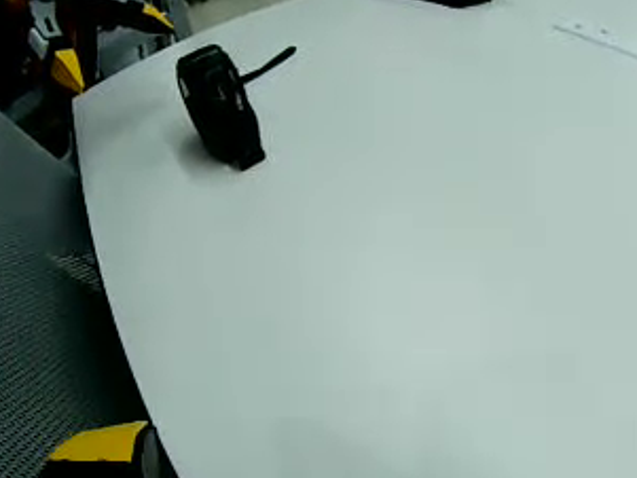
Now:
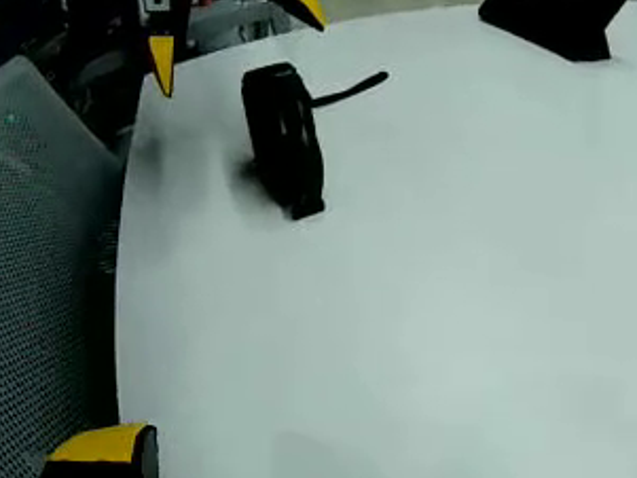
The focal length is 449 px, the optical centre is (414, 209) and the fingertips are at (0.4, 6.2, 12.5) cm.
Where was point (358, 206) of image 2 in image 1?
[295, 169]
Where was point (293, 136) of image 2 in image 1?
[229, 101]
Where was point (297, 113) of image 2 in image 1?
[230, 80]
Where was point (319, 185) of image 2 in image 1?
[258, 140]
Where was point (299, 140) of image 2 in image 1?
[235, 105]
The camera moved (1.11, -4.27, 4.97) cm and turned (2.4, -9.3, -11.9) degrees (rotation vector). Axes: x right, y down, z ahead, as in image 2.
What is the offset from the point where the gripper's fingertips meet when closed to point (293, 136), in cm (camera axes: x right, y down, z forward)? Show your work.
Match in image 1: (229, 101)
Lens distortion: too large to triangulate
Depth ~ 30.2 cm
Right of the camera ~ -8.4 cm
Down from the camera ~ -5.1 cm
Offset = (right, down, depth) - fingertips = (-8.4, -5.1, 30.2) - (0.4, 6.2, 12.5) = (-8.8, -11.3, 17.7) cm
Between the fingers? no
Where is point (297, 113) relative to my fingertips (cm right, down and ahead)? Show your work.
Match in image 1: (230, 80)
Lens distortion: too large to triangulate
Depth ~ 30.5 cm
Right of the camera ~ -8.3 cm
Down from the camera ~ -6.8 cm
Offset = (right, down, depth) - fingertips = (-8.3, -6.8, 30.5) - (0.4, 6.2, 12.5) = (-8.7, -13.0, 18.0) cm
Between the fingers? no
